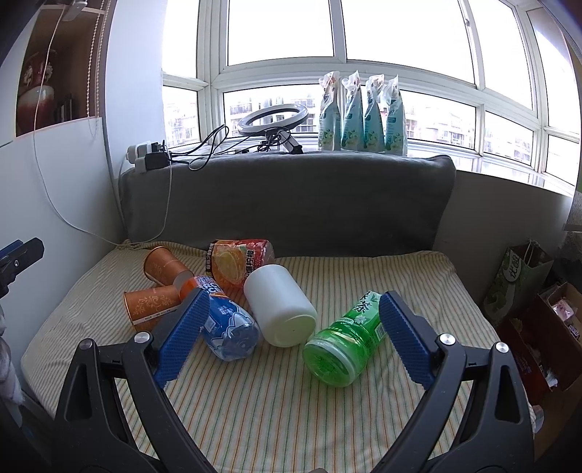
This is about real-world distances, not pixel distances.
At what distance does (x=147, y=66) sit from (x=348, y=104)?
28.64 inches

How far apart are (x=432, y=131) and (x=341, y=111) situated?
33.25 inches

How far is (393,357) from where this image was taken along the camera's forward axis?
0.738 feet

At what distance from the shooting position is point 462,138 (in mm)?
991

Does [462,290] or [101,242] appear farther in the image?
[101,242]

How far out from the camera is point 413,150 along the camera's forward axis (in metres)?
1.04

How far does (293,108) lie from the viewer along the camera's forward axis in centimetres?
74.2

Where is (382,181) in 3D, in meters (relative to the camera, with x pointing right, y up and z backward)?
(0.178, 0.098, -0.415)

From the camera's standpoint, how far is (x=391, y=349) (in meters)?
0.24

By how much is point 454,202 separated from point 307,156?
0.34 metres

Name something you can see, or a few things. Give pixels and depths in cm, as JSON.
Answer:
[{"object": "orange can", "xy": [238, 260], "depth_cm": 32.8}, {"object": "blue-labelled bottle", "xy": [222, 320], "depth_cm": 22.9}, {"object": "green tea bottle", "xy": [345, 338], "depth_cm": 19.9}, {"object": "grey bolster", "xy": [287, 203], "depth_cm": 45.2}, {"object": "white jar", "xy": [280, 309], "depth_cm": 24.1}]

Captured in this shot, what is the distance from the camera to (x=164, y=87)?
721 mm

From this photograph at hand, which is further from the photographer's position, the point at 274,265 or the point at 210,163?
the point at 210,163

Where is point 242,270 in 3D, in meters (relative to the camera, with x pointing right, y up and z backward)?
(-0.075, -0.059, -0.324)

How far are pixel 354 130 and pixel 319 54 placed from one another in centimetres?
76.3

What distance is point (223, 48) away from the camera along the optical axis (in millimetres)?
908

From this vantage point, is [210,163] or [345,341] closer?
[345,341]

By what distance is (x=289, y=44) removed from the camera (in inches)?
35.60
